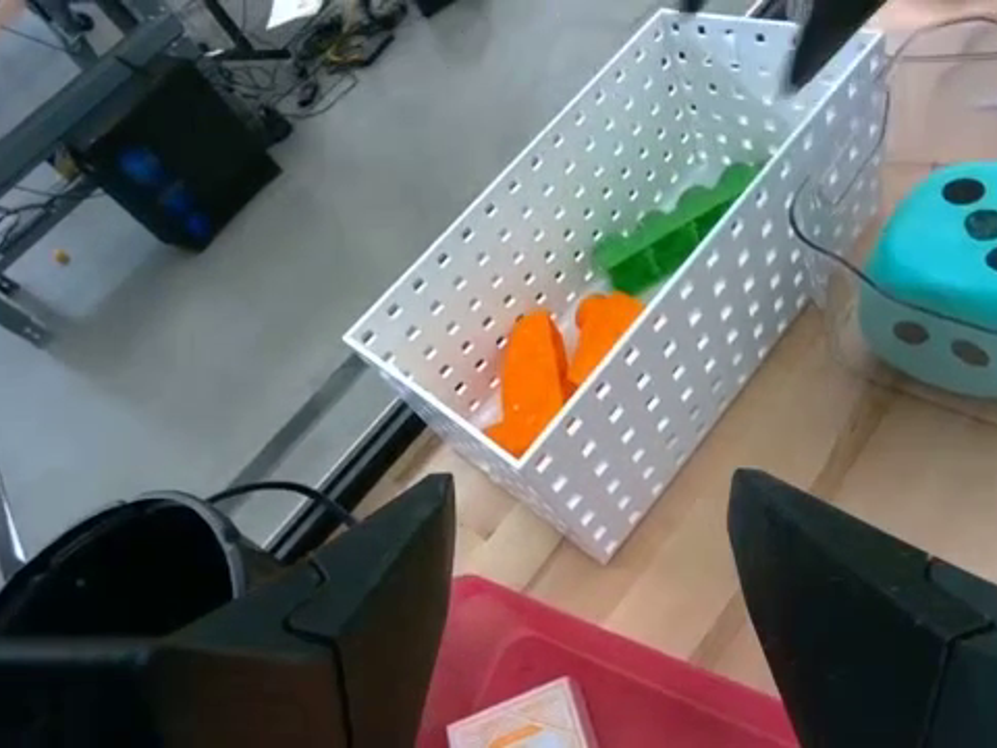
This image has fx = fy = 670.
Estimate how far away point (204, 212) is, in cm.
245.0
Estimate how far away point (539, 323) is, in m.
0.426
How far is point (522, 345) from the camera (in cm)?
42.1
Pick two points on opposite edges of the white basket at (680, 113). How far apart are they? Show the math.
True span ≈ 17.9 cm
Opposite edges: (536, 140), (781, 332)
Apparent span = √((781 − 536)² + (332 − 140)²) = 311 px
